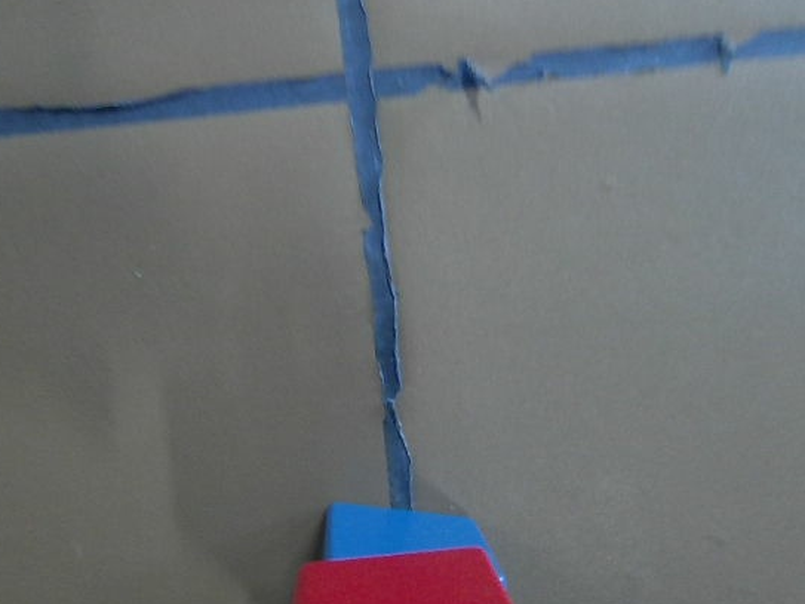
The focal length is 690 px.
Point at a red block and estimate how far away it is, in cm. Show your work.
Location: (432, 586)
Edges: (298, 585), (501, 585)
Apparent size = 501 - 298 = 203 px
Actual size ≈ 4.4 cm
Depth = focal length * actual size / apparent size = 690 * 4.4 / 203 = 15.0 cm
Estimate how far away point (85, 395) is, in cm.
22.7
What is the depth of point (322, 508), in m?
0.230
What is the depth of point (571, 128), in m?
0.233
